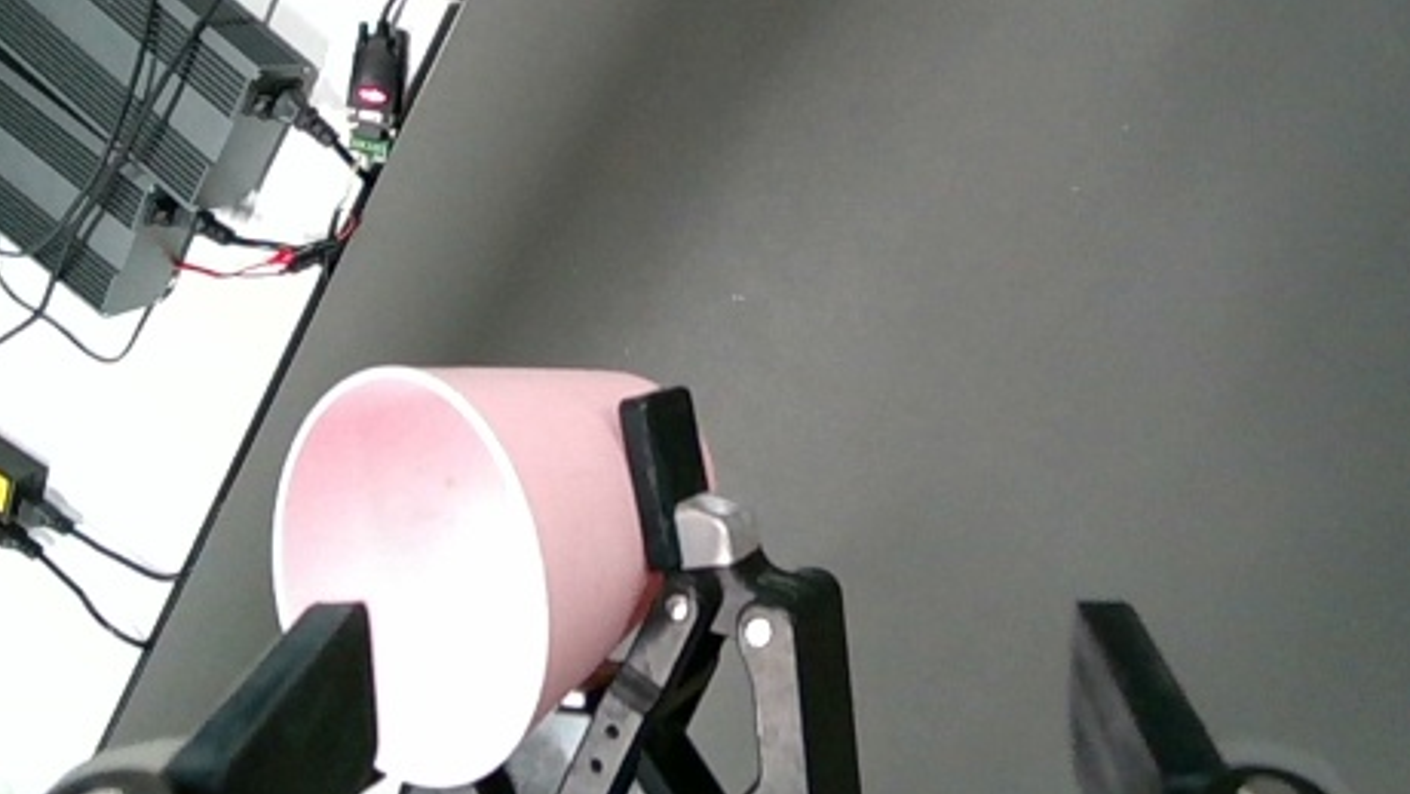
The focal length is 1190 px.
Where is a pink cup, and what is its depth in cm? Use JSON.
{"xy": [452, 498], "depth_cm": 27.0}
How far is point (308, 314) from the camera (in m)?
0.834
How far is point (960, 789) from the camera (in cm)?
73.2
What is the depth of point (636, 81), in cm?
71.7
